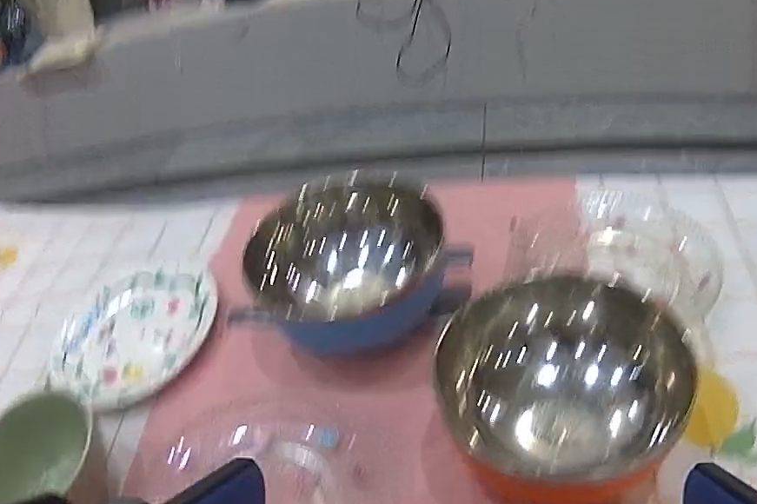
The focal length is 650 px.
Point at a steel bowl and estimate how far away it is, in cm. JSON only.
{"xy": [566, 383], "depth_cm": 33.3}
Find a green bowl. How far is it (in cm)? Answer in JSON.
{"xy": [35, 449], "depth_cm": 34.1}
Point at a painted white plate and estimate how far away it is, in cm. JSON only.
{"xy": [146, 324], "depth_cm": 44.9}
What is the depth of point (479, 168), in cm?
128.2
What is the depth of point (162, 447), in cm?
37.3
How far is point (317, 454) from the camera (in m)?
0.364
